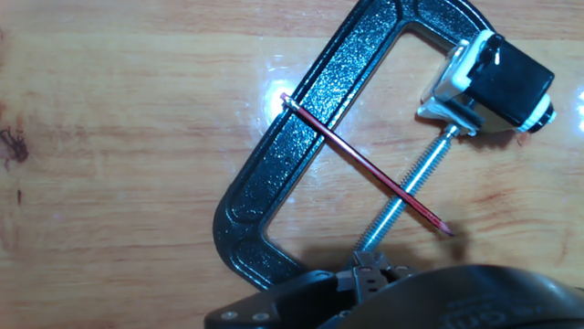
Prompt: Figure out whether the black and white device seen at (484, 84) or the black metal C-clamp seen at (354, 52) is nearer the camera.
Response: The black and white device.

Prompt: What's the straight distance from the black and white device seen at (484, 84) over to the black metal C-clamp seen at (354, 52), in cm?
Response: Around 11.4 cm.

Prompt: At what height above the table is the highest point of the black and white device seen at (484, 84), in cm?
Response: Around 9.1 cm.

